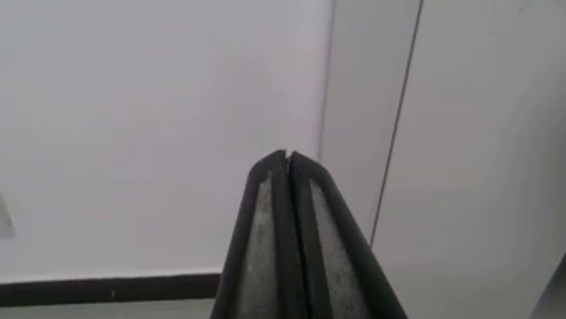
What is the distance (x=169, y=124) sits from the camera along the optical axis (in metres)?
0.923

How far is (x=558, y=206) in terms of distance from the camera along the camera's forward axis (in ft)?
2.306

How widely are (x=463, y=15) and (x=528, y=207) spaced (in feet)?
0.988

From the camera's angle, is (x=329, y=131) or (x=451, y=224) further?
(x=329, y=131)

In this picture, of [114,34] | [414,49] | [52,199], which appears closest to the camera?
[414,49]

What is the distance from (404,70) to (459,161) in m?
0.143

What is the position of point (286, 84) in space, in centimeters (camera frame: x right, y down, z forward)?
(0.2, -12.1, 90.1)

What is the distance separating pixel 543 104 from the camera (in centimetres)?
59.1

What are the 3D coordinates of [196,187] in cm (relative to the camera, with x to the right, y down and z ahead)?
(-16.6, 5.4, 101.9)

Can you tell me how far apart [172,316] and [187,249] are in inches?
6.65

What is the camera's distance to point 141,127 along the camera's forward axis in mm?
922

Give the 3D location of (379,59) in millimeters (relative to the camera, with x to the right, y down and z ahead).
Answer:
(104, -110, 619)

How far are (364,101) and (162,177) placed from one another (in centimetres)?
45.9

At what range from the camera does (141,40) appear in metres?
0.827

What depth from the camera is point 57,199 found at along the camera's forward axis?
3.272ft

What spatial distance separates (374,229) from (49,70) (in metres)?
0.551

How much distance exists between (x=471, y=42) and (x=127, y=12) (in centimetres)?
49.6

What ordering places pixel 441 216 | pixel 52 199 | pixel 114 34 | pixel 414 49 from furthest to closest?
pixel 52 199, pixel 114 34, pixel 441 216, pixel 414 49

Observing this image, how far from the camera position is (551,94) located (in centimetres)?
58.5

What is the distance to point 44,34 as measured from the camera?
80.0 centimetres

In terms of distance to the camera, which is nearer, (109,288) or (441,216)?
(441,216)

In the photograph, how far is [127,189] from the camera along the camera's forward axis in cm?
100.3

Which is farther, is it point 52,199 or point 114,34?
point 52,199
